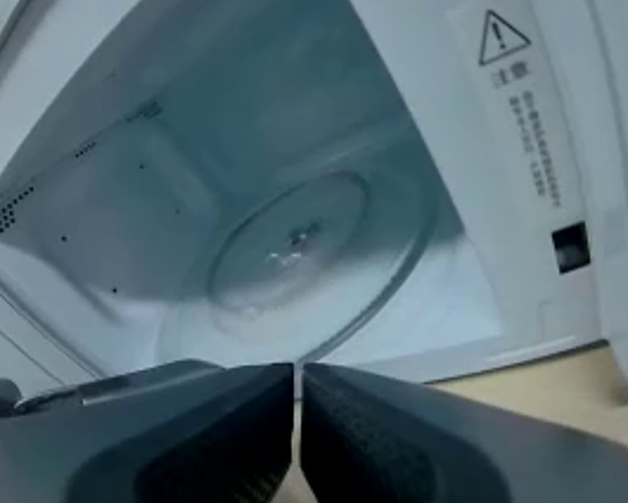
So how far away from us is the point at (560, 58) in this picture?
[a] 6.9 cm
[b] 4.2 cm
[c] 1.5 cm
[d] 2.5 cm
a
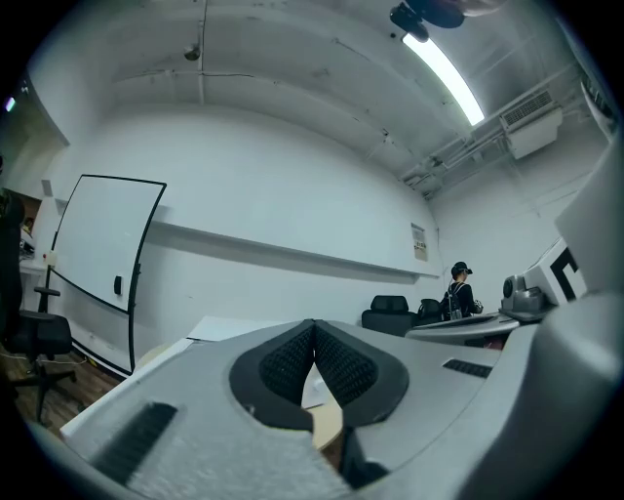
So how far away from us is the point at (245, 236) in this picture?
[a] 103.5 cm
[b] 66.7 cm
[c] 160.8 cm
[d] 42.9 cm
a
